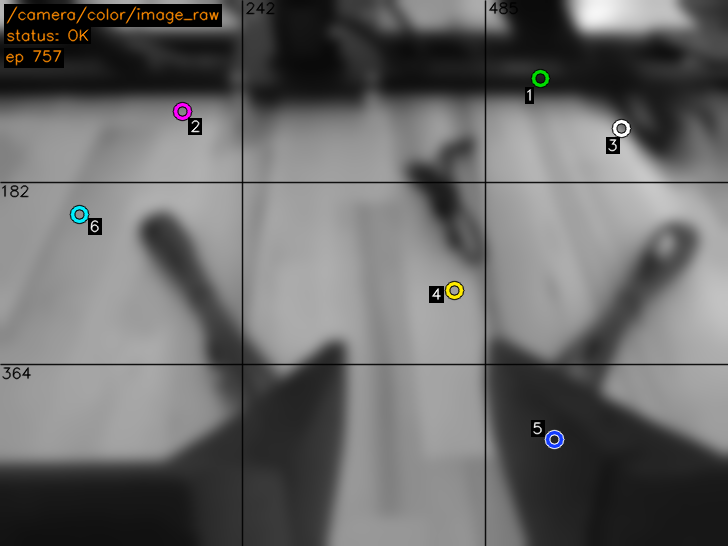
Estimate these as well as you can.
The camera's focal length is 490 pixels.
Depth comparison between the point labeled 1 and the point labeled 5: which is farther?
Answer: The point labeled 1
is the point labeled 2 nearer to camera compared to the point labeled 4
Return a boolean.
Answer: False
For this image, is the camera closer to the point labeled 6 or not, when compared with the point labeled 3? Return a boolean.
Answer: True
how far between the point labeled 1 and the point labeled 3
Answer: 79 mm
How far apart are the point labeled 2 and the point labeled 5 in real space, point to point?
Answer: 411 mm
